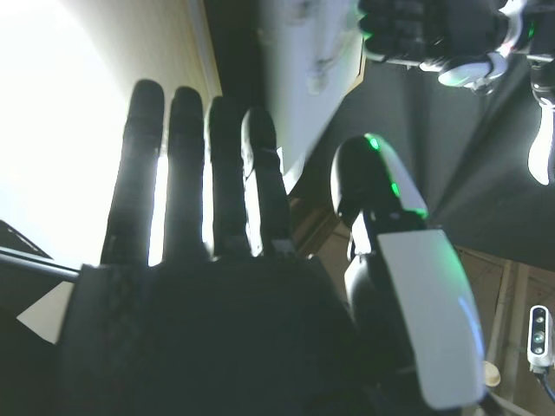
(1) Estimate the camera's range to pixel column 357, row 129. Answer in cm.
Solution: 85.1 centimeters
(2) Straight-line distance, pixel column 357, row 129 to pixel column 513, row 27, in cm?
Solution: 59.3 centimeters
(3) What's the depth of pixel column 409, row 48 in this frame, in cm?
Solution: 26.1 centimeters
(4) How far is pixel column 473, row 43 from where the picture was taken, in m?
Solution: 0.259 meters
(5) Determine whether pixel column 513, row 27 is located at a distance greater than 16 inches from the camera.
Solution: no
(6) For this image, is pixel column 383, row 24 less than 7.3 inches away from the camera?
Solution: no
